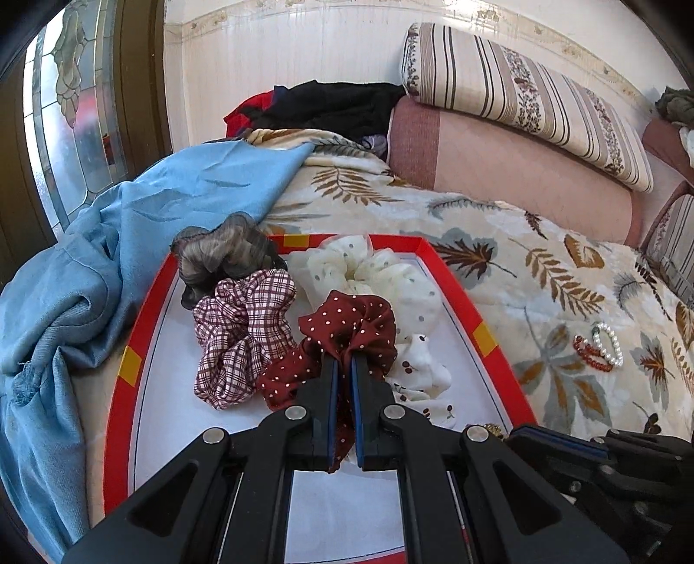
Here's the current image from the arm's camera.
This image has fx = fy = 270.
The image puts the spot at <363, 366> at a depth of 10.4 centimeters.
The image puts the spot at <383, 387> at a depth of 9.2 centimeters.
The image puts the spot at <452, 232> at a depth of 35.0 centimeters.
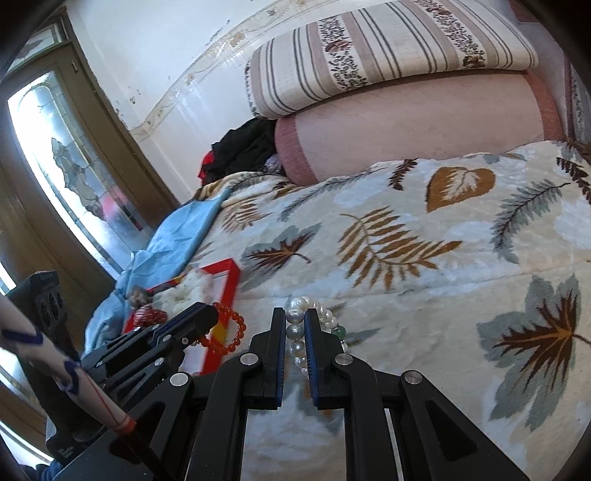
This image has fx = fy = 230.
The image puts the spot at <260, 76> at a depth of 43.3 centimeters.
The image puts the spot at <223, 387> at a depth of 6.2 centimeters.
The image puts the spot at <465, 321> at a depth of 15.4 centimeters.
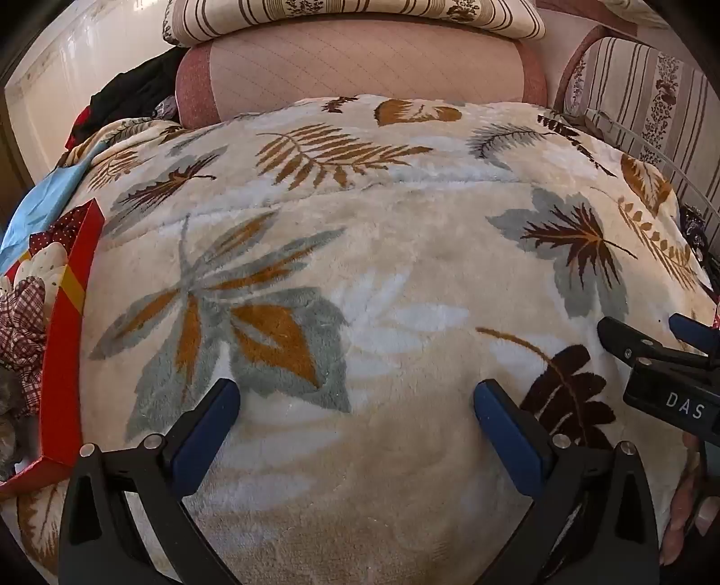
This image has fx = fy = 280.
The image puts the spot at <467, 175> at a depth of 20.1 centimeters.
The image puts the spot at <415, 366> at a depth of 11.1 centimeters.
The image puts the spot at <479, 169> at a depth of 20.8 centimeters.
